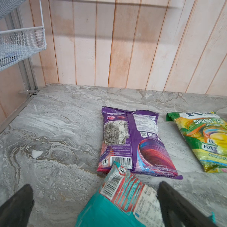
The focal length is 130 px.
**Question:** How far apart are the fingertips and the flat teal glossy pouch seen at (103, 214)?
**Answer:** Approximately 8 centimetres.

